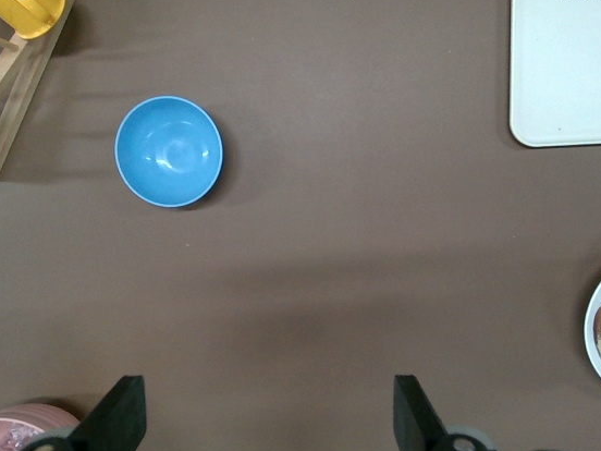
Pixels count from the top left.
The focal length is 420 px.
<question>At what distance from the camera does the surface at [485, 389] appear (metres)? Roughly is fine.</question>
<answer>Roughly 0.59 metres.</answer>
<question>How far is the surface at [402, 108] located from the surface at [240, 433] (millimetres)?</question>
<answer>The distance is about 510 millimetres.</answer>
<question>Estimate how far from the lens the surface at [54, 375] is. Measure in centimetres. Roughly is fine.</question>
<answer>Somewhere near 61 centimetres.</answer>
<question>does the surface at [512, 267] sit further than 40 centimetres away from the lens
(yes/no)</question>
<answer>Yes</answer>
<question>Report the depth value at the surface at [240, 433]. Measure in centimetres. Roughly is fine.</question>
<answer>I'd say 61 centimetres.</answer>
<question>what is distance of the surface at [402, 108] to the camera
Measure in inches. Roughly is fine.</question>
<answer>Somewhere near 22 inches.</answer>
